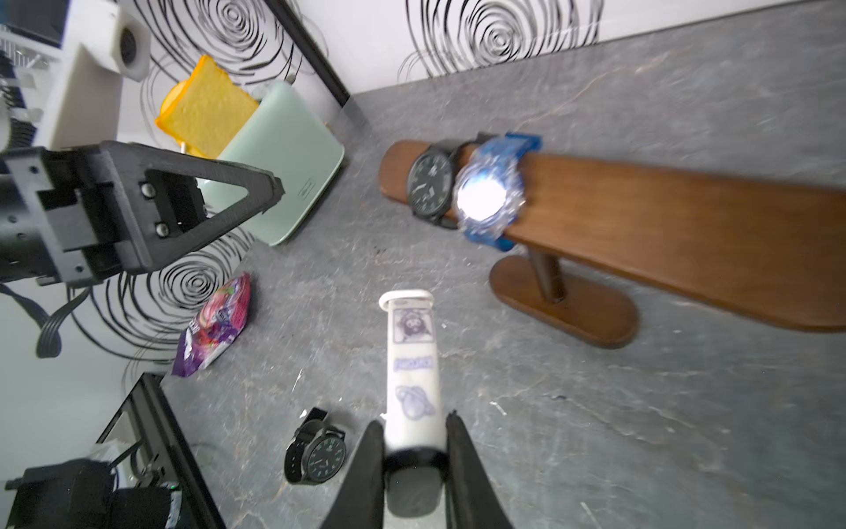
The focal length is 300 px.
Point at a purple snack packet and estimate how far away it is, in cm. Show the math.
Position in the image: (214, 325)
Opposite edges: (197, 314), (232, 341)
Size in the image = sqrt((232 - 197)^2 + (341 - 314)^2) = 44 px
Physical size ≈ 7.2 cm
Distance = focal length * physical size / size in the image = 300 * 7.2 / 44 = 49.1 cm
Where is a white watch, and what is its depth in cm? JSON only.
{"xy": [412, 357], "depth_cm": 8.6}
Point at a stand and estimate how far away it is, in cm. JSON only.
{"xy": [663, 214], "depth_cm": 12.4}
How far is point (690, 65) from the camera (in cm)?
31.9
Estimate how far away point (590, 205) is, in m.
0.141
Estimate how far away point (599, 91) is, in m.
0.362
